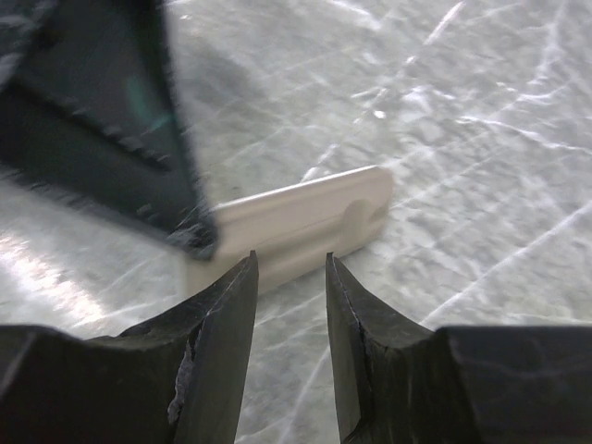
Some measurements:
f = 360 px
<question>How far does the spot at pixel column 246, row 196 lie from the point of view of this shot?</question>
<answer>8.8 inches.</answer>
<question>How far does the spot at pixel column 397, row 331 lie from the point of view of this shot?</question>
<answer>2.9 inches.</answer>
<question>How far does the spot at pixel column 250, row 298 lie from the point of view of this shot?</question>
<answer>5.4 inches.</answer>
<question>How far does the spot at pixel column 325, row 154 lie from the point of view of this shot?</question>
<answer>9.5 inches.</answer>
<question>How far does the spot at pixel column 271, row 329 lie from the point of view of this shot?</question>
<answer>8.5 inches.</answer>
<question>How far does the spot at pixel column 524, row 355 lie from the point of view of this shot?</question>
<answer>1.3 inches.</answer>
